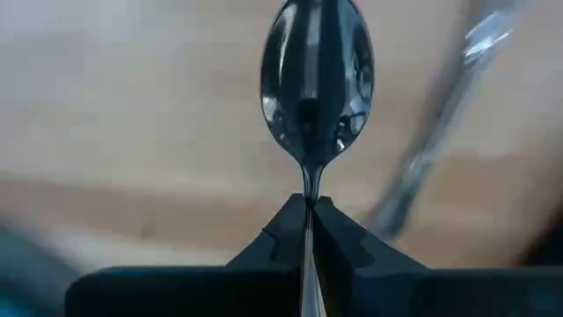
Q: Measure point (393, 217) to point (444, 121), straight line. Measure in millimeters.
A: Roughly 60 millimeters
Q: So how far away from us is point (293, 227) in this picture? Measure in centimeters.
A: Roughly 7.6 centimeters
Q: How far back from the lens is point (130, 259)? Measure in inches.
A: Roughly 7.4 inches
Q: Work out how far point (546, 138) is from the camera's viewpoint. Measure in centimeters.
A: Roughly 13.7 centimeters
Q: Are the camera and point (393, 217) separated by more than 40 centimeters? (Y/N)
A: N
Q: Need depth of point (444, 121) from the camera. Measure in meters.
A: Roughly 0.134 meters
